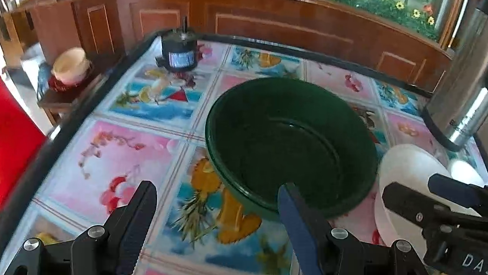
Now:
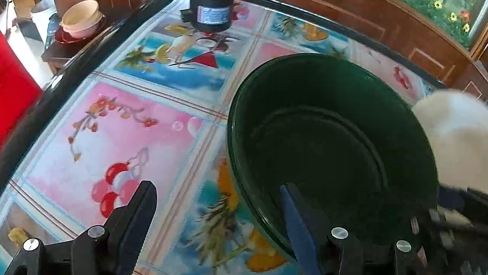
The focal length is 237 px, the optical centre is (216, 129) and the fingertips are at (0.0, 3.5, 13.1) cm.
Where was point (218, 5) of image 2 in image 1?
[184, 51]
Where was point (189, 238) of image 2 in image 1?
[173, 222]
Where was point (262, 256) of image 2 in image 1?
[229, 231]
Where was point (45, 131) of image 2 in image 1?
[59, 161]
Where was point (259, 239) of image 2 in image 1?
[225, 219]
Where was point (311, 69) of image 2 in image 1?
[265, 90]
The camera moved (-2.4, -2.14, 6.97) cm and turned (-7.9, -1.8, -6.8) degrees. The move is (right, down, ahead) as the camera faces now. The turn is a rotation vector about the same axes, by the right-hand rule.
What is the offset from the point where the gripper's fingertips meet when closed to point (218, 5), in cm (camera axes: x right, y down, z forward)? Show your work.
Same point in image 1: (184, 51)
Lens distortion: too large to triangulate
Depth ~ 26.1 cm
Right of the camera ~ 0.3 cm
Down from the camera ~ -15.1 cm
Offset = (right, down, depth) - fingertips = (0.3, -15.1, 26.1) - (0.0, 3.5, 13.1) = (0.3, -18.6, 13.0) cm
Between the fingers? no
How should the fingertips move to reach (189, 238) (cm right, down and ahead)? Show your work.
Same point in image 1: (173, 222)
Lens distortion: small
Corrected for the turn = (173, 222) rotated by (7.9, 1.8, 6.8) degrees = (174, 181)
Shift in y = 181 - 238 = -57 px
Pixels from centre = 181 - 129 = 52 px
Depth = (focal length * move down - pixels from centre * move ahead) / shift = (237 * (-2.14) - 52 * 6.97) / (-57) = (-507.18 - 362.44) / (-57) = -869.62 / (-57) = 15.3 cm
Right of the camera ~ -1.9 cm
Down from the camera ~ 7.5 cm
Offset = (right, down, depth) - fingertips = (-1.9, 7.5, 15.3) - (0.0, 3.5, 13.1) = (-1.9, 4.0, 2.2) cm
Between the fingers? no
